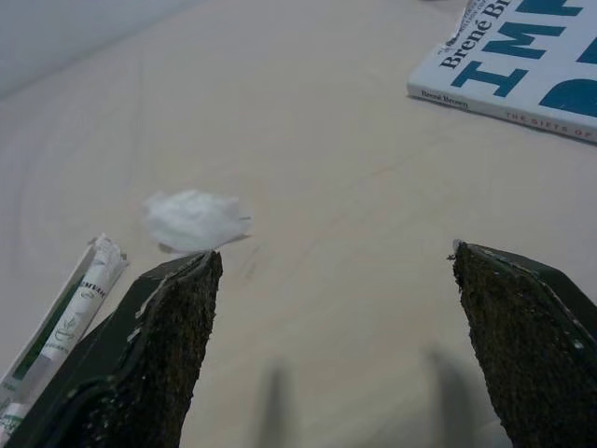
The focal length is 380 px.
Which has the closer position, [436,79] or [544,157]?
[544,157]

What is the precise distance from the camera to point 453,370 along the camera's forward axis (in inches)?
6.45

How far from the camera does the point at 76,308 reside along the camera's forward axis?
0.242 m

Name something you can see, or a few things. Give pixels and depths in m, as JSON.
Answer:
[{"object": "small crumpled white tissue", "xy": [194, 220], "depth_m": 0.250}]

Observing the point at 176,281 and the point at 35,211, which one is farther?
the point at 35,211

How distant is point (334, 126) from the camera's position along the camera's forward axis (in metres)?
0.288

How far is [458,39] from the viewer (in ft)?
0.916

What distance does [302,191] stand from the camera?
0.253 m

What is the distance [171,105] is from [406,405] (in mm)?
394

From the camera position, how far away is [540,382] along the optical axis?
0.068 m

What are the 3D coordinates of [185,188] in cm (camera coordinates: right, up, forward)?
(-9.2, 2.9, 30.2)

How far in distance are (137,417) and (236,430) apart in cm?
12.8

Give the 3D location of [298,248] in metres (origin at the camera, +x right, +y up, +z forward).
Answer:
(-0.002, -0.014, 0.224)

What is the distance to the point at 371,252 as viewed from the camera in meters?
0.206

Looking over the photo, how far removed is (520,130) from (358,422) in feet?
0.609

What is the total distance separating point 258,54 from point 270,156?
0.681ft

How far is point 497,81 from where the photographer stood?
0.247 metres

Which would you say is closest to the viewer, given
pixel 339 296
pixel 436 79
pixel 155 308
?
pixel 155 308
